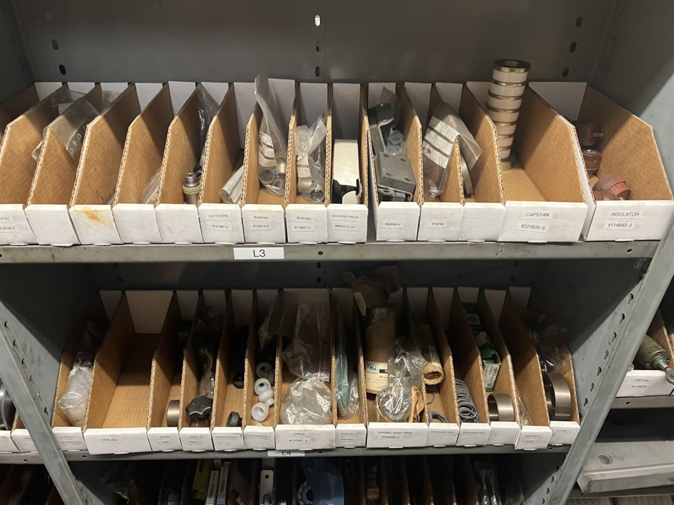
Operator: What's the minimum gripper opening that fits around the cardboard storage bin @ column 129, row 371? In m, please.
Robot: About 0.109 m.
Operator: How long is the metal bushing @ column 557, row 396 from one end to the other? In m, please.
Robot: Approximately 0.083 m.
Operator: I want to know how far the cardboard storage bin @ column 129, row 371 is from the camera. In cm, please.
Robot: Close to 120.8 cm.
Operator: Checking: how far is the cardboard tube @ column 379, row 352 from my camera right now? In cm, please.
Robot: 115.7 cm from the camera.
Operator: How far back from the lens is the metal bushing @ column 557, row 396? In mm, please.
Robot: About 1072 mm from the camera.
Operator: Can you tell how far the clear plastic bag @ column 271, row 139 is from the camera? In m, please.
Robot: I'd estimate 1.004 m.
